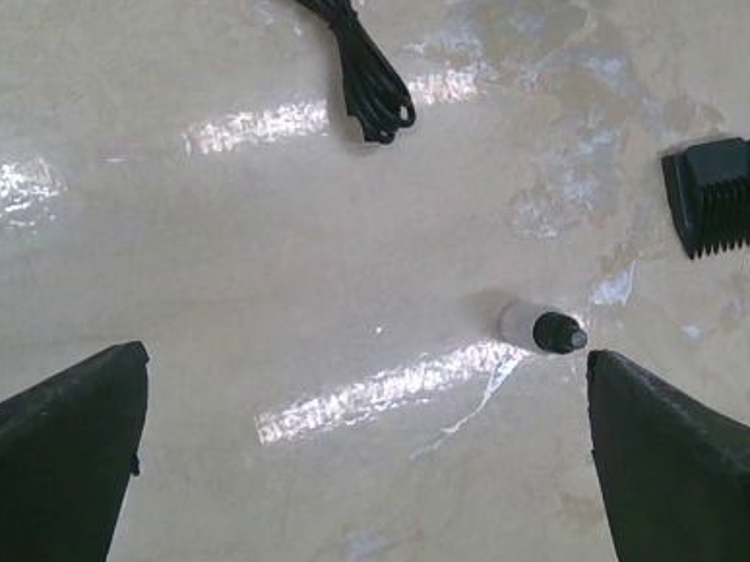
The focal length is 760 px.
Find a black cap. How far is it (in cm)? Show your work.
Pixel: (555, 330)
Endpoints: (533, 333), (586, 333)
Size in pixels = 586 - 533 = 53 px
True size: about 2.1 cm
Distance = focal length * true size / size in pixels = 760 * 2.1 / 53 = 30.1 cm
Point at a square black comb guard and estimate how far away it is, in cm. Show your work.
Pixel: (714, 179)
Endpoints: (706, 144), (732, 248)
Size in pixels = sqrt((732 - 706)^2 + (248 - 144)^2) = 107 px
True size: about 5.3 cm
Distance = focal length * true size / size in pixels = 760 * 5.3 / 107 = 37.6 cm
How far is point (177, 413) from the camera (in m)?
0.298
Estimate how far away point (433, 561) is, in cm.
32.9
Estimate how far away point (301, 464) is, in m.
0.313
